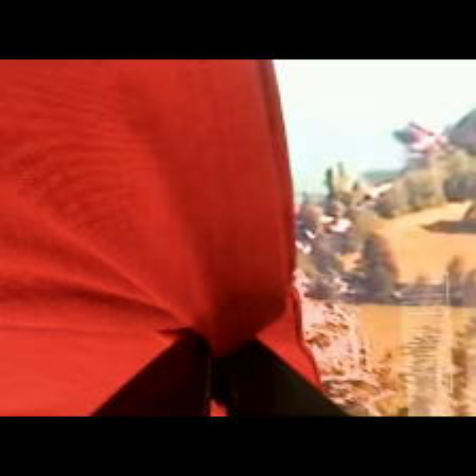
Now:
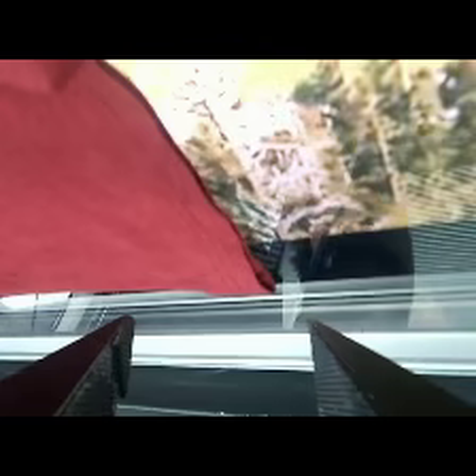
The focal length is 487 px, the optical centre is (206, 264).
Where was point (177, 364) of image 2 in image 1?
out of view
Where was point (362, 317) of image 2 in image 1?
out of view
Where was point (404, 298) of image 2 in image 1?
out of view
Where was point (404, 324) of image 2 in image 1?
out of view
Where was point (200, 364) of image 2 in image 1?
out of view
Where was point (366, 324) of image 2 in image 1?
out of view
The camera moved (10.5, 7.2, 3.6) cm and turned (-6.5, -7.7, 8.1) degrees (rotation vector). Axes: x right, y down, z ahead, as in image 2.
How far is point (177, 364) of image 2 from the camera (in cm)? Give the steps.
Same point in image 1: out of view, so can't triangulate
Depth ≈ 37.8 cm
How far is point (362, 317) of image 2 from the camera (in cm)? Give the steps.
Same point in image 1: out of view, so can't triangulate
Depth ≈ 28.1 cm
